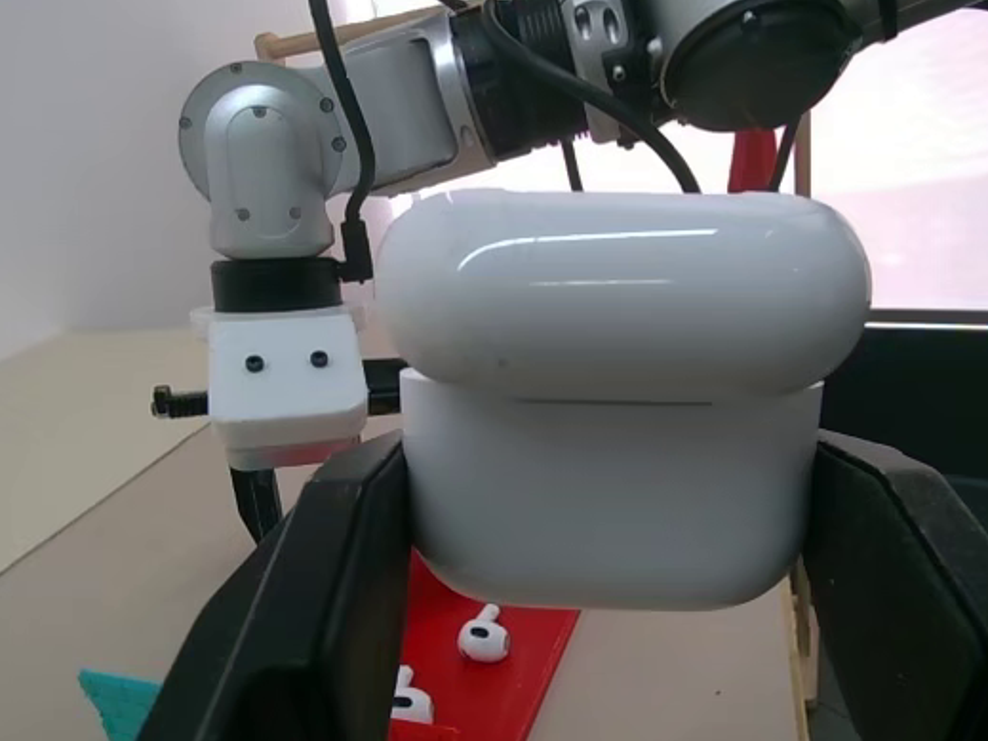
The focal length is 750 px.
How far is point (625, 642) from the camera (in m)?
0.264
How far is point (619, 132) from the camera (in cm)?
29.1
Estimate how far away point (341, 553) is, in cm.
6.9
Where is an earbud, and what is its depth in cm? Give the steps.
Position in the image: (484, 640)
Opposite edges: (459, 633), (507, 633)
Span in the image = 507 − 459 = 48 px
True span ≈ 1.7 cm
Distance from the camera = focal length × true span / span in the image = 750 × 1.7 / 48 = 26.6 cm
